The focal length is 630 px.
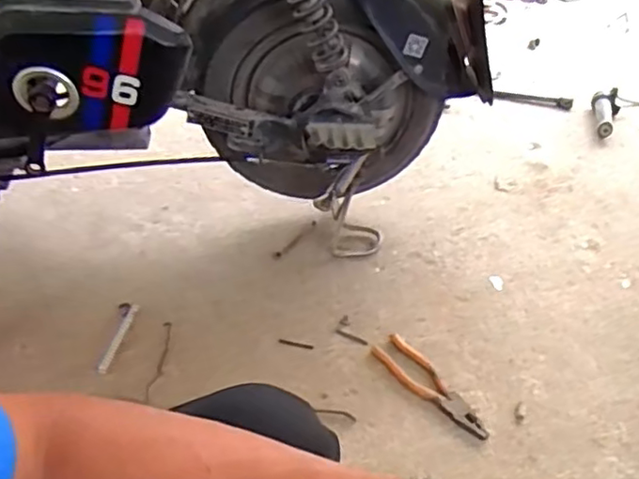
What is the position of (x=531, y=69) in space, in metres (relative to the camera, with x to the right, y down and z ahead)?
(0.479, -0.384, 1.381)

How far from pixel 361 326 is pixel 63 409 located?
1.815 feet

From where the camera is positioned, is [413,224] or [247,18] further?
[413,224]

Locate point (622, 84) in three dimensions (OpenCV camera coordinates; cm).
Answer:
(65.8, -33.9, 130.4)

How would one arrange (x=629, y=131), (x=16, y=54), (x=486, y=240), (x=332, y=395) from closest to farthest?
(x=16, y=54) < (x=332, y=395) < (x=486, y=240) < (x=629, y=131)

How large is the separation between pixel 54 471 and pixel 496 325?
66.5cm

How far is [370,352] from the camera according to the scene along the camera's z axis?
850 millimetres

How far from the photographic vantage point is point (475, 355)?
84.8 cm

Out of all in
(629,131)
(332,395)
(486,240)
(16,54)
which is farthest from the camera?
(629,131)

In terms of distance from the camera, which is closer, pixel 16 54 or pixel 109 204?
pixel 16 54

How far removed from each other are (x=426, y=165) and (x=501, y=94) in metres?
0.318

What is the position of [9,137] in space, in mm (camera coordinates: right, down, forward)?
(-361, -120, 795)

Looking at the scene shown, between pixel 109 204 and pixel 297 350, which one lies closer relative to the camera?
pixel 297 350

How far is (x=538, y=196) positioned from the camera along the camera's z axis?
42.03 inches

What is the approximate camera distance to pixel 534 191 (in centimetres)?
107.7

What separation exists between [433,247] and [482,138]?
31.4cm

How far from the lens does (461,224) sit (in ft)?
3.359

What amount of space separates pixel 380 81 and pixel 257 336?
38.4 cm

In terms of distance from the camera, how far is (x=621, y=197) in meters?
1.074

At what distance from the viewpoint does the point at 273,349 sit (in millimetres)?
864

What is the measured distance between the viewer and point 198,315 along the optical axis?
895 millimetres

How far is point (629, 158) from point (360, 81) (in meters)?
0.627

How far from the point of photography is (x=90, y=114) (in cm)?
78.9
